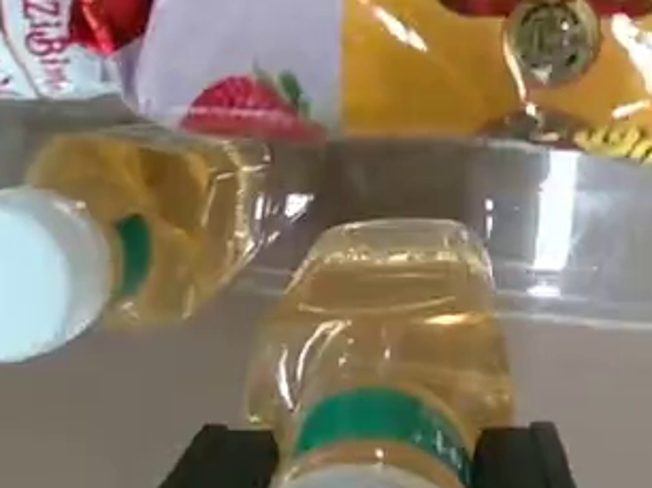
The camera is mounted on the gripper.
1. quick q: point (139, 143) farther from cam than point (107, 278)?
yes
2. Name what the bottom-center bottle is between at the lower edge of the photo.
Two black gripper tips
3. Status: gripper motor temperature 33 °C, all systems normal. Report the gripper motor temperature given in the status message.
33 °C
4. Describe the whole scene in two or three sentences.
A gripper with two black tips is positioned around a clear bottle of amber liquid, and a similar bottle with a white cap lies to the left. Behind them is a clear, shiny divider on a grey surface. Along the top are colorful packages, including one with a strawberry picture and a yellow-orange one.
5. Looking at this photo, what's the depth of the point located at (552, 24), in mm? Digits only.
153
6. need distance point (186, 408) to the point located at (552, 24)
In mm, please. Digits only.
277
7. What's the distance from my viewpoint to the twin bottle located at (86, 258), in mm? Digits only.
207
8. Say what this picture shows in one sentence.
Two clear bottles of amber liquid with green bands are seen close up on a grey surface, with colorful packages behind them and dark gripper tips at the bottom edge.
